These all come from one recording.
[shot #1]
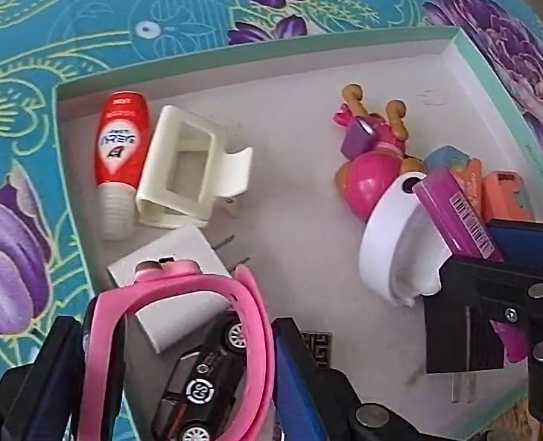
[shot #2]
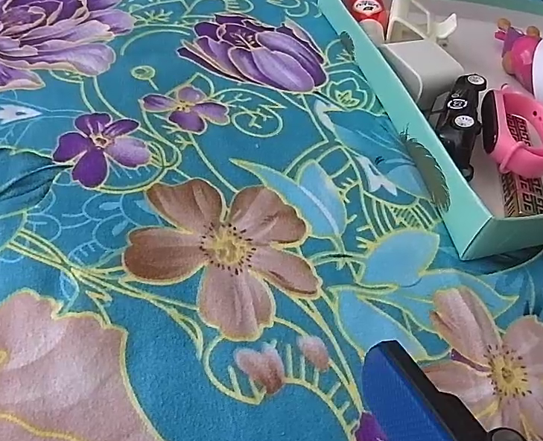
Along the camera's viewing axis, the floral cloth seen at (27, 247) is 163 millimeters out.
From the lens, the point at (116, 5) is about 287 millimeters away.
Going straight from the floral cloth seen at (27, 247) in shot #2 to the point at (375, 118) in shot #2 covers 191 millimeters.
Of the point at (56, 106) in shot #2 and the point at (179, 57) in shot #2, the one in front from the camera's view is the point at (56, 106) in shot #2.
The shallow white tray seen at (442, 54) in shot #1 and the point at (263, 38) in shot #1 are 150 millimeters apart.
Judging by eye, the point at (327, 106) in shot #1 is 272 millimeters from the camera.
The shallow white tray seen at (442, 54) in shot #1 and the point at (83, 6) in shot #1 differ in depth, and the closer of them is the point at (83, 6) in shot #1.
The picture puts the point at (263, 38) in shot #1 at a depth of 281 millimeters.
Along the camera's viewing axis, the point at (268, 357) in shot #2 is 156 millimeters out.
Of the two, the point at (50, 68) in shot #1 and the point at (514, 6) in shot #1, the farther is the point at (514, 6) in shot #1.
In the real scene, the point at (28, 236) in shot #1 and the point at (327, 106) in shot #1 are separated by 185 millimeters, point to point.
